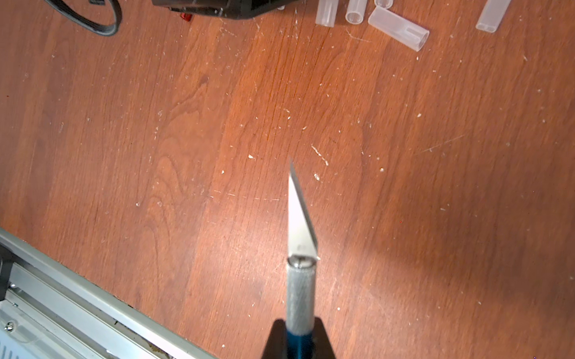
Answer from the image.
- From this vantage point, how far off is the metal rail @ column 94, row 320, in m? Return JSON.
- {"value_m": 0.267}
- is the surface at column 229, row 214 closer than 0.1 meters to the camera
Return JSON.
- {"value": false}
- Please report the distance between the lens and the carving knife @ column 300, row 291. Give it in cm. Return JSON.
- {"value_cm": 7.0}
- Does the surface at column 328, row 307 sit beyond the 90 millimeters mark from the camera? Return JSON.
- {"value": true}
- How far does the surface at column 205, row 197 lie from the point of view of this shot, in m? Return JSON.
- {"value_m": 0.232}
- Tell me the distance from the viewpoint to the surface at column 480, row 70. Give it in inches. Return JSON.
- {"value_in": 6.6}
